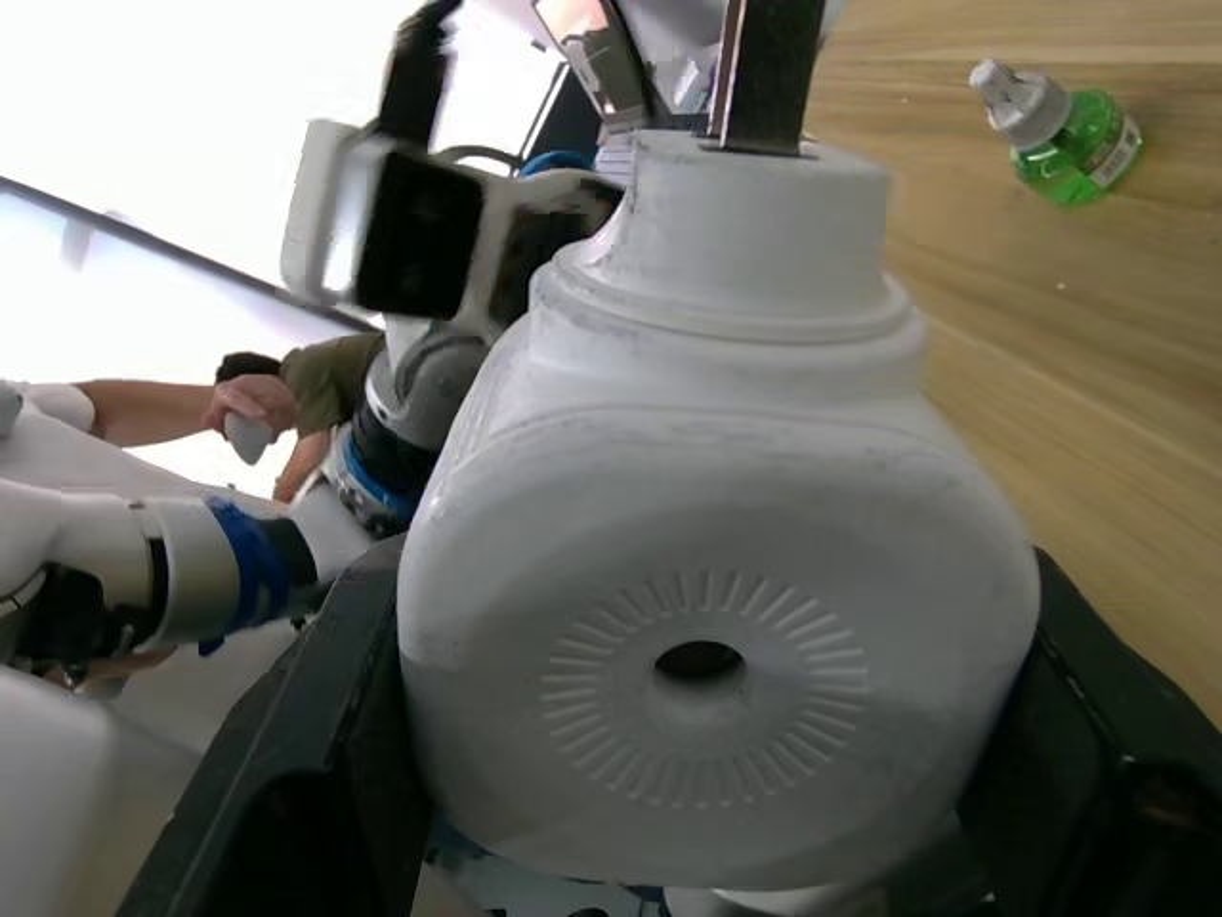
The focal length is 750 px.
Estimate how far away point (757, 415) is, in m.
0.060
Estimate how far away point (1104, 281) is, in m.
0.323
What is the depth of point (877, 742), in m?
0.071
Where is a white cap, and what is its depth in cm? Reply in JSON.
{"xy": [1028, 106], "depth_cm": 32.3}
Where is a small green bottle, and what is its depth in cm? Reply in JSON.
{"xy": [1075, 142], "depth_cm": 32.9}
